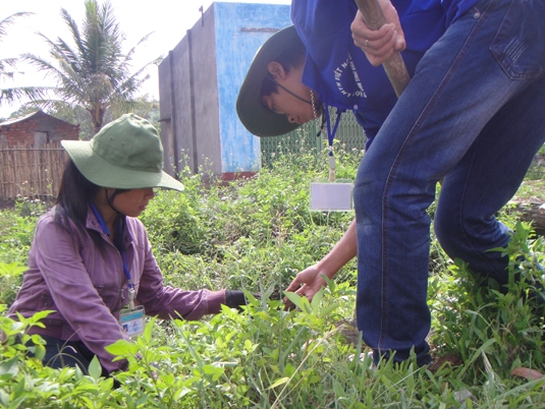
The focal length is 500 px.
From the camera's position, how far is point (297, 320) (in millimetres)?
1376

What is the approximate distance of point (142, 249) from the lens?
2.35m

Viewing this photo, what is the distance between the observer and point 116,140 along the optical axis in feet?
6.69

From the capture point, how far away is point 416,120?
1384 mm

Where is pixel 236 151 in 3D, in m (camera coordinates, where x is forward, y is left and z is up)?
(11.43, 0.81, 1.21)

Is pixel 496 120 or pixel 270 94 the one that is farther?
pixel 270 94

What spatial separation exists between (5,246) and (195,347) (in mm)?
3651

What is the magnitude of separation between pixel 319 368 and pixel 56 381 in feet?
2.23

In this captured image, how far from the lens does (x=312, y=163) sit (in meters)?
6.93

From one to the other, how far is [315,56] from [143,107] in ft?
73.5

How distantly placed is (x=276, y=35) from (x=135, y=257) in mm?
1136

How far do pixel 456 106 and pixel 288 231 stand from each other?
9.55 ft

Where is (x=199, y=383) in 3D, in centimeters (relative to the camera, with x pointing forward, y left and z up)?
(113, 17, -41)

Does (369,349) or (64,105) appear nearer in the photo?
(369,349)

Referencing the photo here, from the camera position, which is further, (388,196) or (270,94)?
(270,94)

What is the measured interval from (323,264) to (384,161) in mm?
662

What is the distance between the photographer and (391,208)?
138 centimetres

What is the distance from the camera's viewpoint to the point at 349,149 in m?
10.8

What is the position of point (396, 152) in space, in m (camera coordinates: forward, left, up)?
(1.39, -0.34, 0.14)

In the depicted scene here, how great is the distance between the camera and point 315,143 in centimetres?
1078

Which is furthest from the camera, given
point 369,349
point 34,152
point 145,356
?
point 34,152

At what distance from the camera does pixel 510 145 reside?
1678 mm

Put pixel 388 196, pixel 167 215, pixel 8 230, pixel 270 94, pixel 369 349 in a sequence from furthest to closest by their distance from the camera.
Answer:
pixel 8 230 > pixel 167 215 > pixel 270 94 > pixel 369 349 > pixel 388 196
